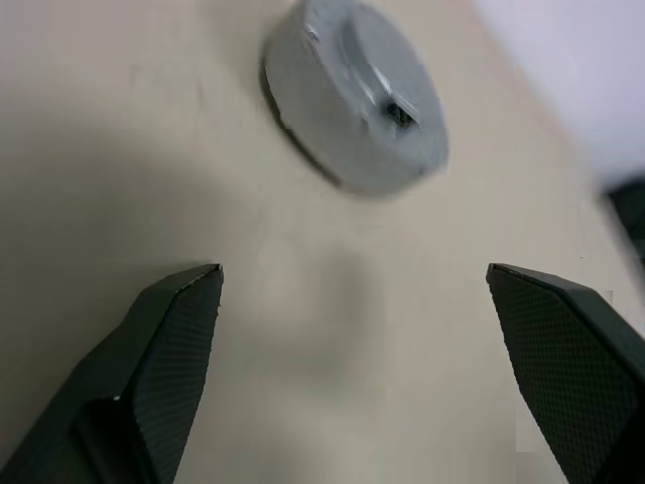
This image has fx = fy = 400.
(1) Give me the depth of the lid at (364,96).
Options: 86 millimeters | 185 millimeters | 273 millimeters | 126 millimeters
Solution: 126 millimeters
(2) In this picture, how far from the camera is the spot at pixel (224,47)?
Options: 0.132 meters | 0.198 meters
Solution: 0.132 meters
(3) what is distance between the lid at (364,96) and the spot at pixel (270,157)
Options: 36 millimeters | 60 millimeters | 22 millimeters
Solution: 36 millimeters
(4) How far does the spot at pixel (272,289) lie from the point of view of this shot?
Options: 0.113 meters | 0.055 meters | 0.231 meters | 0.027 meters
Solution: 0.113 meters
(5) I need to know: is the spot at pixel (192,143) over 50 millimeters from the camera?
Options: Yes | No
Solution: Yes
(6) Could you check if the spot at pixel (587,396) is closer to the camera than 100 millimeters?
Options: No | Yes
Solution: Yes
